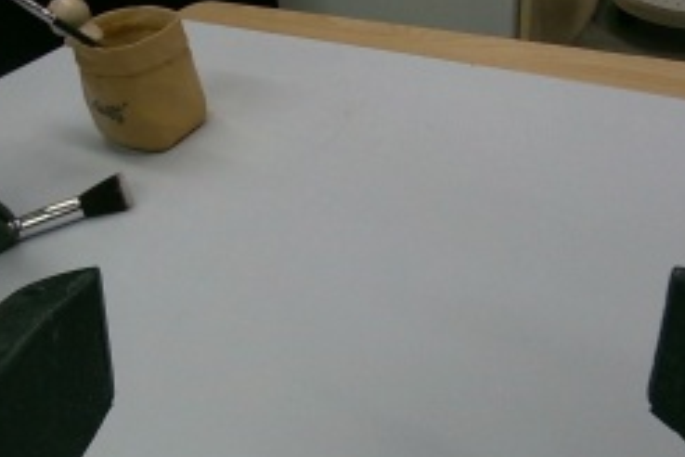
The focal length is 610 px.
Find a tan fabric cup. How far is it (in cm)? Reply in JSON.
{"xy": [140, 79], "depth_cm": 38.6}
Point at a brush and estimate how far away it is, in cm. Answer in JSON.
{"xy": [107, 199], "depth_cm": 36.8}
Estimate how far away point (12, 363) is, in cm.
6.8
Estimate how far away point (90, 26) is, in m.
0.390
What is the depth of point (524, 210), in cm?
32.1
